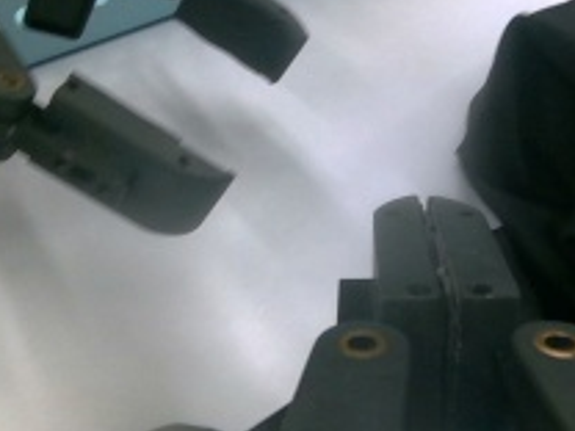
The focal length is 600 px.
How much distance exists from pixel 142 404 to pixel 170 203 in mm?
63

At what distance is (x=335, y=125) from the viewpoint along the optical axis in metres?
0.229

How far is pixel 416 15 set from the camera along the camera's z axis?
10.51 inches

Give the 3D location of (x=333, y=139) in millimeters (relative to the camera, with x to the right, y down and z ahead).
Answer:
(18, -28, 225)

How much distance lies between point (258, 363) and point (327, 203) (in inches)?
2.38

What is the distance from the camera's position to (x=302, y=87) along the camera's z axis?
0.247 m

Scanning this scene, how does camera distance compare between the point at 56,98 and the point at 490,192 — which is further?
the point at 490,192

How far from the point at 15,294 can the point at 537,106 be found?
0.178 metres

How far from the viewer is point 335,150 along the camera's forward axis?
0.722ft

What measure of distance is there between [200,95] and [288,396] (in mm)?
139

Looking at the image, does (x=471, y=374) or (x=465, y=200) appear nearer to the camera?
(x=471, y=374)

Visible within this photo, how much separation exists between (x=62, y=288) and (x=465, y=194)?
0.440 ft

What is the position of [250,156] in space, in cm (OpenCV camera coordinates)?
(-1.3, -2.2, 22.6)

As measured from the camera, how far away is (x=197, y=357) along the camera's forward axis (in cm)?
17.7

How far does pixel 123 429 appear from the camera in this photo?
0.167m

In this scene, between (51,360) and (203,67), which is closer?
(51,360)

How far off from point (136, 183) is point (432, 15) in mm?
181

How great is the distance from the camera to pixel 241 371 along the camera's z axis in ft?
0.561

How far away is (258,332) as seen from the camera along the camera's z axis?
17.8 centimetres

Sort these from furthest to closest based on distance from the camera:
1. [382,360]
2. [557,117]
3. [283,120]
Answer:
[283,120]
[557,117]
[382,360]

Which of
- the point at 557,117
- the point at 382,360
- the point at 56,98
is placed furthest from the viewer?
the point at 557,117

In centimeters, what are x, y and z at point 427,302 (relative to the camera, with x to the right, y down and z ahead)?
(1.7, 1.0, 7.0)

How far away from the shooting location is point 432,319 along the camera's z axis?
7.1 centimetres
